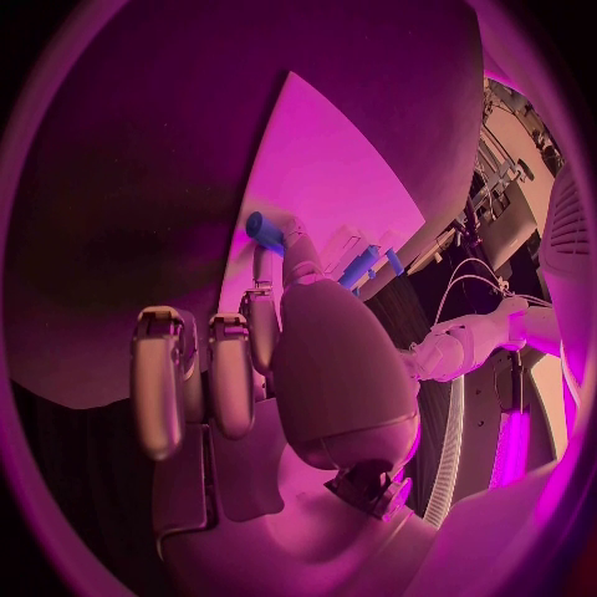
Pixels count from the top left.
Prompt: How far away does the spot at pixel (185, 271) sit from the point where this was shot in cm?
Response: 11.3 centimeters

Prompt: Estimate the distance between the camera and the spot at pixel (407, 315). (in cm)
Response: 177.6 centimeters

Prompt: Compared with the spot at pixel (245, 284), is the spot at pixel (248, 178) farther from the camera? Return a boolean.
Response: False

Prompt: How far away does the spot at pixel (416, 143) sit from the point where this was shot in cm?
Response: 10.9 centimeters

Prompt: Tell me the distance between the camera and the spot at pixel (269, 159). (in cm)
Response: 8.0 centimeters

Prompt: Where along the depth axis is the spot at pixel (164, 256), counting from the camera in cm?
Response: 9.2 centimeters

